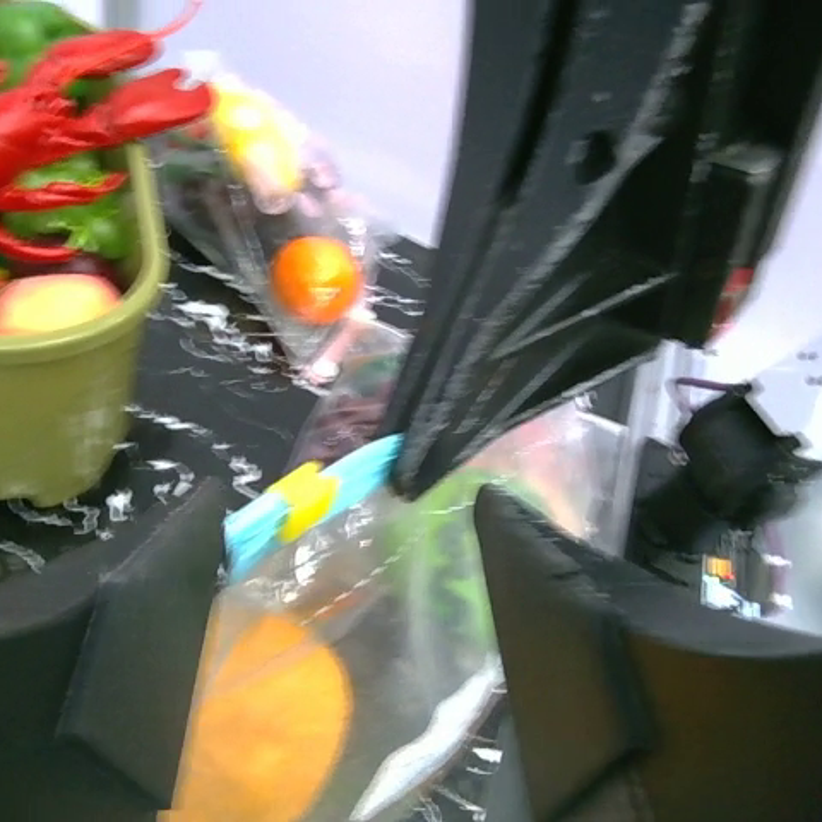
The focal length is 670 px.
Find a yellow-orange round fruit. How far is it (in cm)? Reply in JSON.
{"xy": [315, 273], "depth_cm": 55.8}
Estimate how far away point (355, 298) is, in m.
0.595
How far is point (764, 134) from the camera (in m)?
0.137
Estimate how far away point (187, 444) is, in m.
0.489
